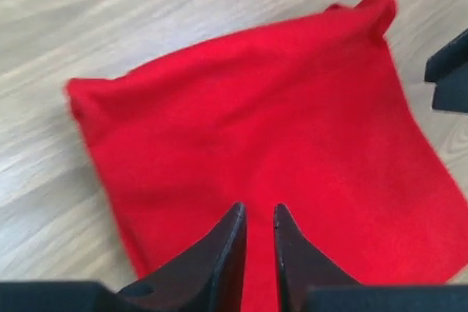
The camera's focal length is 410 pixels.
Work out how far left or right the red cloth at (288,113) is from the claw. (Unit: centimetres) Reply in plain English.
In the left-right direction, the red cloth at (288,113) is displaced from the claw by 1.4 centimetres right.

how far forward along the gripper's axis is the red cloth at (288,113) relative to the finger tips
(Unit: centimetres) Reply in plain English.
The approach-axis offset between the TCP and the red cloth at (288,113) is 9.6 centimetres.

